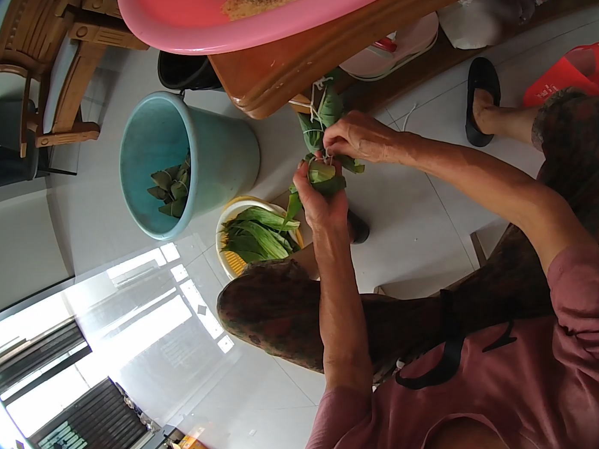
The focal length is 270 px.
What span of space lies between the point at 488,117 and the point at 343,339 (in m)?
0.508

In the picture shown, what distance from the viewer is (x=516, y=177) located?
20.5cm

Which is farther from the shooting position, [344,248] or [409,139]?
[344,248]

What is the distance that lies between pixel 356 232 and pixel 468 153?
1.348 ft

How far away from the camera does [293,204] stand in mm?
392

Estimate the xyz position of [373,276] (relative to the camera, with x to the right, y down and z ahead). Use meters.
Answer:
(0.205, 0.148, 0.715)

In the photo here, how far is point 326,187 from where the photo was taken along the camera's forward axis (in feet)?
1.263

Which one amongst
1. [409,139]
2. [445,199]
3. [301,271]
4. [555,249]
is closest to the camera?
[555,249]

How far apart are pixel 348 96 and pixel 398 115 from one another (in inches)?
5.52

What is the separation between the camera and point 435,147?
10.42 inches

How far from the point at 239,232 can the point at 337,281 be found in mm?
503

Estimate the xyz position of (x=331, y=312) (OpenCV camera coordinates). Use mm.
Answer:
(42, 123, 356)

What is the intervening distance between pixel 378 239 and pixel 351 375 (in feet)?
1.442

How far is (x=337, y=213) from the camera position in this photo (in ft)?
1.241

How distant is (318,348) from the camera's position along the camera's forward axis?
38.0cm

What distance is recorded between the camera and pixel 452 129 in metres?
0.531

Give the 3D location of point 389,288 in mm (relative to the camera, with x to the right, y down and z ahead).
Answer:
(252, 184, 705)

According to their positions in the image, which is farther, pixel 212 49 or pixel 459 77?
pixel 459 77

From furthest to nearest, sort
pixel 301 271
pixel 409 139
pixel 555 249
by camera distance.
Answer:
pixel 301 271 > pixel 409 139 > pixel 555 249

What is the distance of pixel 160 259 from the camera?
14.885 ft

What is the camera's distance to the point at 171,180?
0.644m

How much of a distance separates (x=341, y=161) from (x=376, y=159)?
0.329ft

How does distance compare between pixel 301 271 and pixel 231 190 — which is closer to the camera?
pixel 301 271
